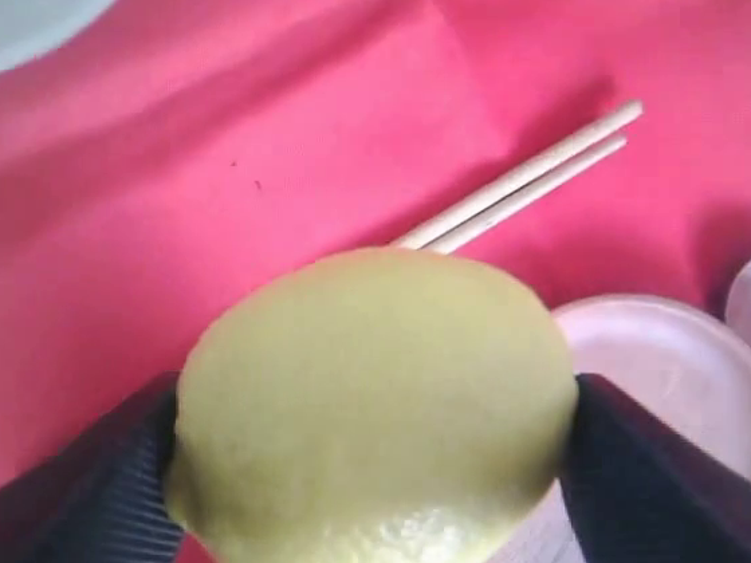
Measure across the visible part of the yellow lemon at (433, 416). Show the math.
Actual span ≈ 6.2 cm
Edges: (176, 416), (573, 416)
Apparent span = 573 - 176 = 397 px
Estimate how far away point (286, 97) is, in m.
0.23
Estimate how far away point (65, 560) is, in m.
0.07
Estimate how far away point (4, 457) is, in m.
0.21
